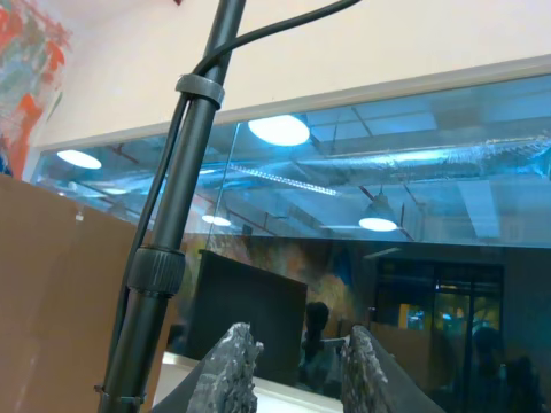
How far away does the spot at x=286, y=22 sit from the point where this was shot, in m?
0.251
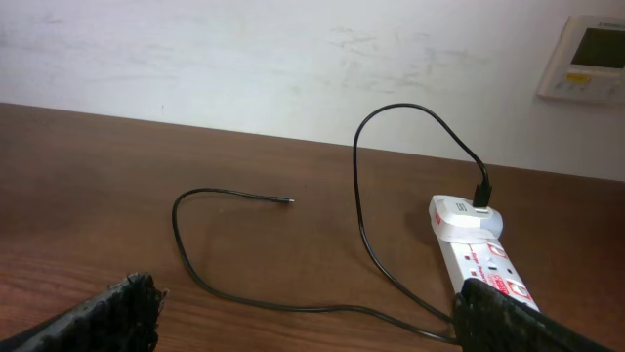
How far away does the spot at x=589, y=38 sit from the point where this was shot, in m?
0.496
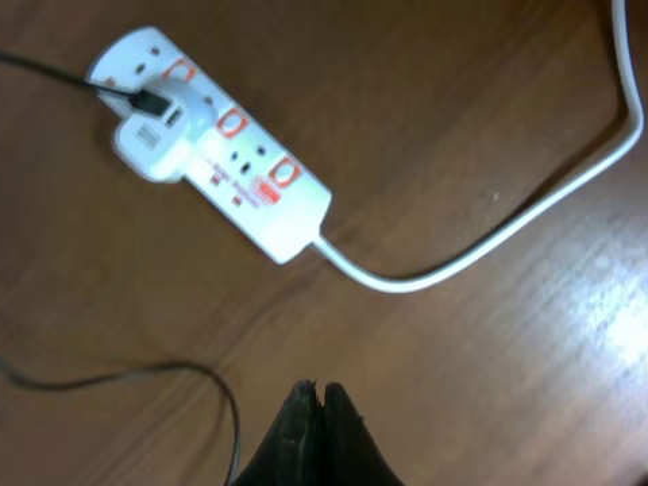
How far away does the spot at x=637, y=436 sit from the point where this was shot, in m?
0.354
